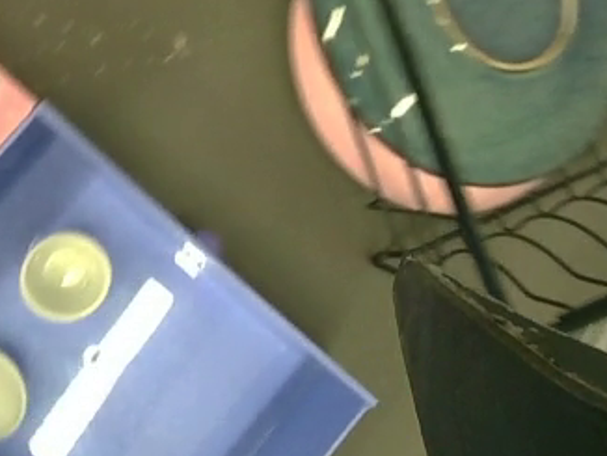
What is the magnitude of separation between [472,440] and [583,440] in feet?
0.107

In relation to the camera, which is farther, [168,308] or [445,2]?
[168,308]

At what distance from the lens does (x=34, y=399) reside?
0.398 metres

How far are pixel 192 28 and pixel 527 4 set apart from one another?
0.189 meters

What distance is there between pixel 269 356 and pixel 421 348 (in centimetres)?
31.1

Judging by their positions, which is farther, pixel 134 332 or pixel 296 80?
pixel 296 80

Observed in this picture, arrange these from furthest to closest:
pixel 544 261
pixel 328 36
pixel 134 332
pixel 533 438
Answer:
pixel 544 261
pixel 134 332
pixel 328 36
pixel 533 438

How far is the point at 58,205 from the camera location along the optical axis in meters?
0.395

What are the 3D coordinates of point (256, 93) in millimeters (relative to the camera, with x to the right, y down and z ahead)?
(-29, -80, 434)

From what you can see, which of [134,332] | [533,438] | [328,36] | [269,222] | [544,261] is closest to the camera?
[533,438]

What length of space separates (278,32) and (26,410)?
26.3 cm

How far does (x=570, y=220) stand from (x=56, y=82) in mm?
336

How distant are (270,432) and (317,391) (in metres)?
0.039

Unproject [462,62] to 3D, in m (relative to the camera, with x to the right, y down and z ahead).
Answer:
(0.084, -0.089, 0.399)

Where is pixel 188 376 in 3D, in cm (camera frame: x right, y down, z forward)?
(-6.7, 8.6, 42.7)

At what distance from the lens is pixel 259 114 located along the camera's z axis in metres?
0.436

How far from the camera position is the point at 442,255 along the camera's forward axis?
470 millimetres

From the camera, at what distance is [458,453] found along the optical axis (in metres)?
0.122

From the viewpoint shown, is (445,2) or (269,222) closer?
(445,2)

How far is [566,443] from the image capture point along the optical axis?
0.090 m

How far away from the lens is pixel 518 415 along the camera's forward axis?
0.333ft

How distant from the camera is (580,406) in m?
0.087

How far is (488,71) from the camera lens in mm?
405
